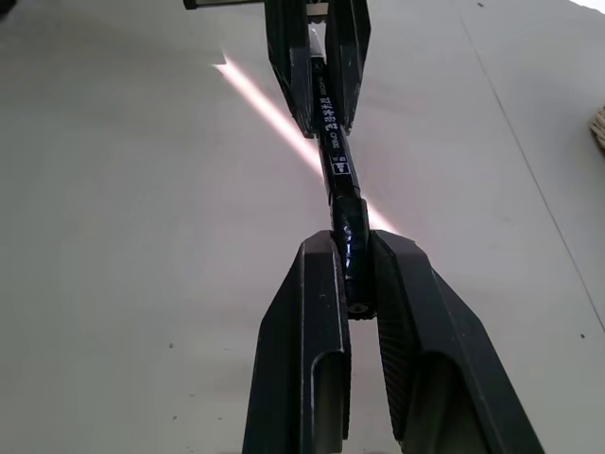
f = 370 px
Q1. Which one is less deep in the scene, the barrel located at [331, 150] or the short glossy black cap located at [351, 251]?
A1. short glossy black cap

Q2. If you measured from the camera, how much farther would pixel [472, 66] be than pixel [508, 143], in cm? Just the number.
A2. 6.6

Q3. Let me know the depth of pixel [348, 269]. Answer in cm. Just the number.
A3. 9.5

Q4. Depth-wise, which is further back, pixel [303, 89] or pixel [230, 99]?
A4. pixel [230, 99]

Q5. closest to cam between pixel [538, 214] and pixel [181, 388]?
A5. pixel [181, 388]

Q6. how far is it pixel [508, 143] to the barrel located at [331, 150]
Answer in cm. Just the number.
A6. 27.7

